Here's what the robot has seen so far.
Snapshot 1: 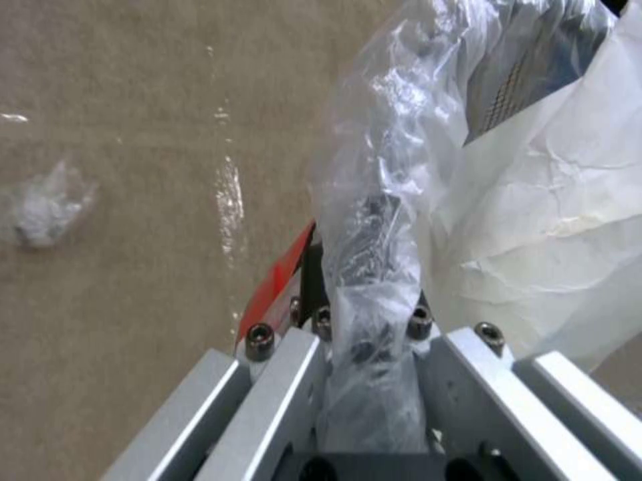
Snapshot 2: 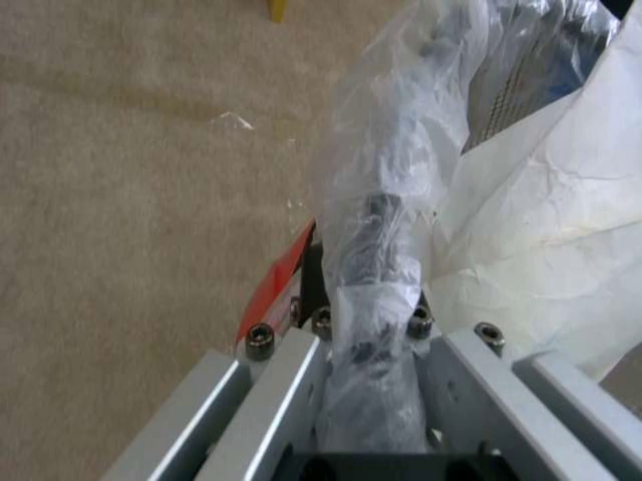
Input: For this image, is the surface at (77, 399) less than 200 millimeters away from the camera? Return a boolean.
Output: False
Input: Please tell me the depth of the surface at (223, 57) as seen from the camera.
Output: 694 millimeters
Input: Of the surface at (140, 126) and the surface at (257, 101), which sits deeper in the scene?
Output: The surface at (257, 101)
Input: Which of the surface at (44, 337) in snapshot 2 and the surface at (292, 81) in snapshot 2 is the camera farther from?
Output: The surface at (292, 81) in snapshot 2
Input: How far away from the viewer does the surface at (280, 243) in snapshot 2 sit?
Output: 578 millimeters
